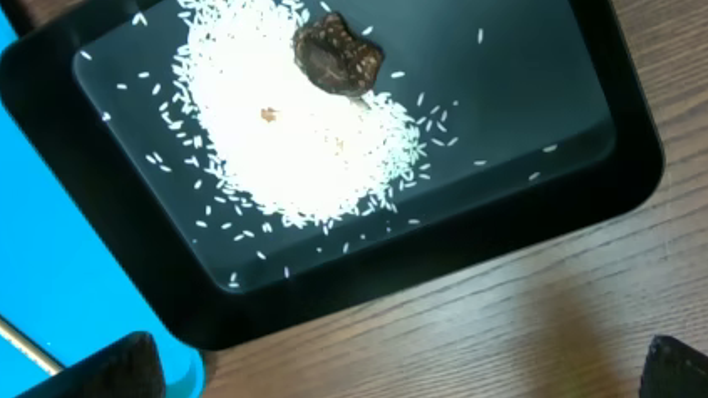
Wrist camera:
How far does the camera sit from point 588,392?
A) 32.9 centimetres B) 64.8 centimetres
A
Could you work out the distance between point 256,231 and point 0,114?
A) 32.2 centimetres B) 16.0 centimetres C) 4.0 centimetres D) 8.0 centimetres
B
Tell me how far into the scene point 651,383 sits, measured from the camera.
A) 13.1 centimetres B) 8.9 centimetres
B
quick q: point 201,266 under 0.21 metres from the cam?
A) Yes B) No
B
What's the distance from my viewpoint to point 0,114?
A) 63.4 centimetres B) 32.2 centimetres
B
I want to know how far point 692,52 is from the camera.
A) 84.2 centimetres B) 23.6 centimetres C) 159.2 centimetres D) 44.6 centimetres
B
